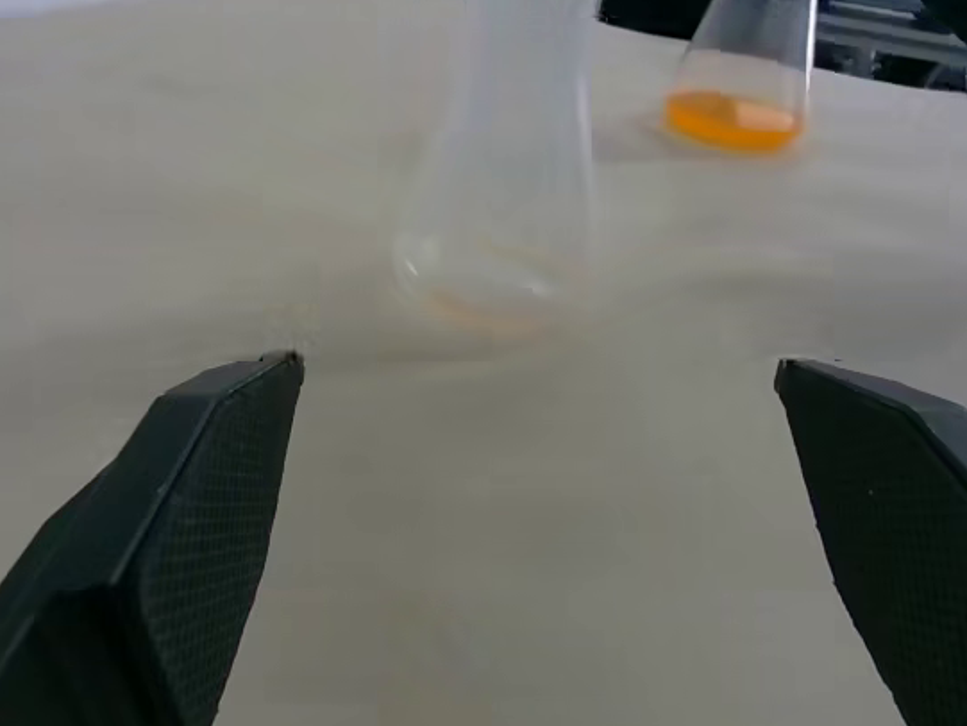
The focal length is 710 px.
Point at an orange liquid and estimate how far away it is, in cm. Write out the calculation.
Location: (708, 117)
Edge pixels: (665, 107), (796, 137)
Size in the image = sqrt((796 - 665)**2 + (137 - 107)**2) = 134 px
Real size ~ 8.1 cm
Distance from the camera = focal length * real size / size in the image = 710 * 8.1 / 134 = 42.9 cm
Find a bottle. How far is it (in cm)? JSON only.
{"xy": [739, 99], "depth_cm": 41.1}
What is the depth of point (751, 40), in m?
0.39
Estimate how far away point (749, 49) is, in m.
0.40
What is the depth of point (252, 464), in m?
0.08
